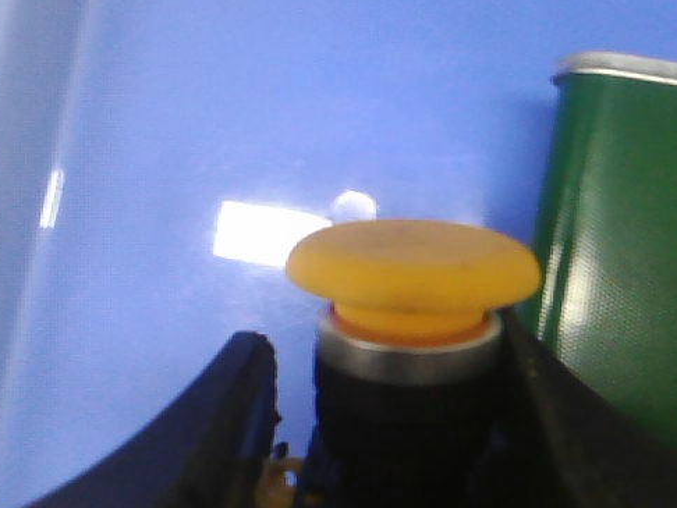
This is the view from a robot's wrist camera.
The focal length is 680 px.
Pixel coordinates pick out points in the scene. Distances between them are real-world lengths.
spatial distance the point at x=291, y=355 to the point at x=647, y=194: 12.5 cm
depth at the point at x=269, y=336: 23.1 cm
depth at the point at x=291, y=98: 23.1 cm
range the point at x=440, y=294 to the point at x=291, y=98: 14.6 cm
the point at x=635, y=189 depth: 15.5 cm
estimated 3D distance, the point at x=332, y=356 to the point at x=635, y=189: 9.3 cm
farther of the point at x=647, y=194 and the point at x=440, y=294: The point at x=647, y=194
the point at x=291, y=355 farther than the point at x=332, y=356 by: 13.0 cm
